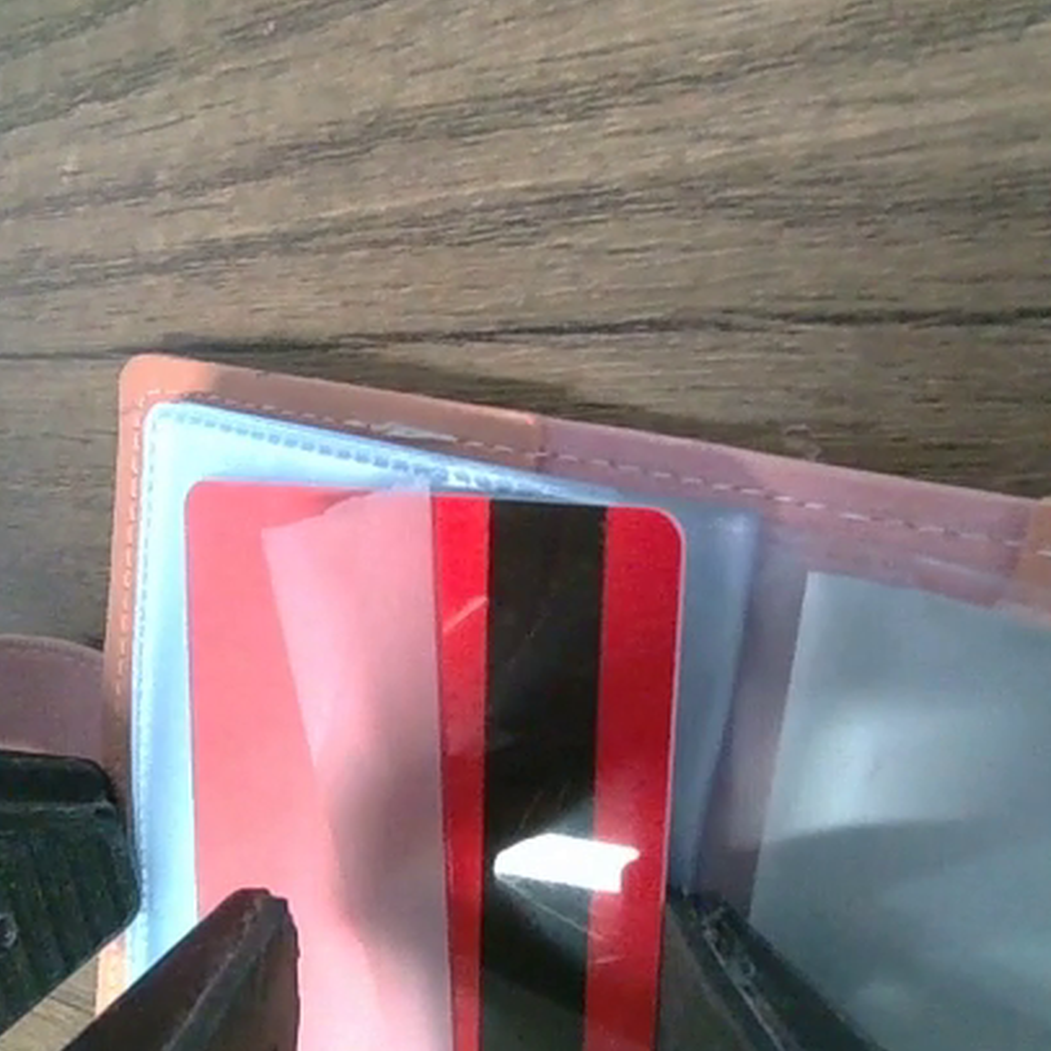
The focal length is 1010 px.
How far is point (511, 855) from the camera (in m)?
0.091
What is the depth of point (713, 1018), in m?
0.075
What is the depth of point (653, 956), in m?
0.087
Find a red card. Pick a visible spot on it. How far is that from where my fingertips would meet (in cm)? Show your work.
Where the fingertips would meet: pixel (475, 955), depth: about 9.5 cm
Red card: pixel (557, 604), depth: about 8.6 cm
Ahead = object depth - fingertip depth = 8.6 - 9.5 = -0.9 cm
Right of the fingertips: about 0.7 cm
Down from the fingertips: about -3.3 cm
Total distance = sqrt(ahead^2 + right^2 + down^2) = sqrt((-0.9)^2 + 0.7^2 + (-3.3)^2) = 3.5 cm
